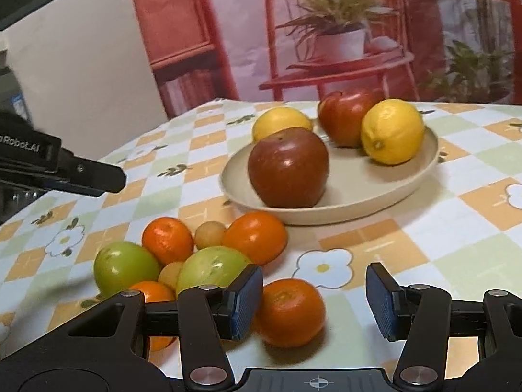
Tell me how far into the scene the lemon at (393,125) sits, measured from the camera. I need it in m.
0.283 m.
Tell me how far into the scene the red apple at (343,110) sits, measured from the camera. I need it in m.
0.333 m.
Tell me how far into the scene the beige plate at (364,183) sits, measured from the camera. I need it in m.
0.297 m.
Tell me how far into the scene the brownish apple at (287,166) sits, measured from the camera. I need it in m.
0.246 m.
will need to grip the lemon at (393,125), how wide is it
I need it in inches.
2.1 in.
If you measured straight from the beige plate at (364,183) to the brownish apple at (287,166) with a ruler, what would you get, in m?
0.080 m.
